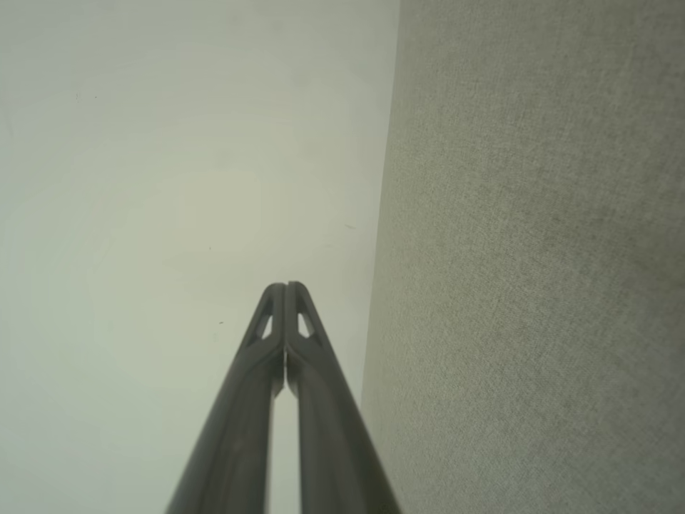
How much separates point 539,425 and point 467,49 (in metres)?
0.232

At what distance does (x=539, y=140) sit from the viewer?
183 mm

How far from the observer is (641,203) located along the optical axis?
0.451ft

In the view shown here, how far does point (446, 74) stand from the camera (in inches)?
10.88

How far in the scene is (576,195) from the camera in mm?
163

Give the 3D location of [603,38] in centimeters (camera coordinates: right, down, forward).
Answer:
(10.2, -8.5, 15.0)

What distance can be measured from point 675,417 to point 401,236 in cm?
26.0

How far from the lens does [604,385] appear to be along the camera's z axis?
149mm

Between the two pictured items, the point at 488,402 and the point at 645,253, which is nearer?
the point at 645,253

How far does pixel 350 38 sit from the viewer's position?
18.75 inches

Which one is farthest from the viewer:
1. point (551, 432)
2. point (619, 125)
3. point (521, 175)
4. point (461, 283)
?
point (461, 283)

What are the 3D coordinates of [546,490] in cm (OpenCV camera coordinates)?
(10.3, 11.7, 17.5)

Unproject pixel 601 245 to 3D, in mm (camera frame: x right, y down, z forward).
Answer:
(104, -4, 152)

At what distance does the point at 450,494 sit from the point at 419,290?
0.163m

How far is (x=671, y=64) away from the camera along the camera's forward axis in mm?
127

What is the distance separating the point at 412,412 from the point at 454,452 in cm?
7.8

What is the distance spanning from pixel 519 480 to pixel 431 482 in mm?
122

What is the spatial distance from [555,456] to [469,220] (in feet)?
0.462

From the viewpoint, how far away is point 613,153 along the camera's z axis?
14.7 centimetres

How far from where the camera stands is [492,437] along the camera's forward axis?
216mm

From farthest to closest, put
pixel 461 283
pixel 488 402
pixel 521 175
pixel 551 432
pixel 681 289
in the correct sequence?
pixel 461 283
pixel 488 402
pixel 521 175
pixel 551 432
pixel 681 289

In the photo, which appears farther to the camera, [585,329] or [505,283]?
[505,283]

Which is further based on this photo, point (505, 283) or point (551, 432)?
point (505, 283)
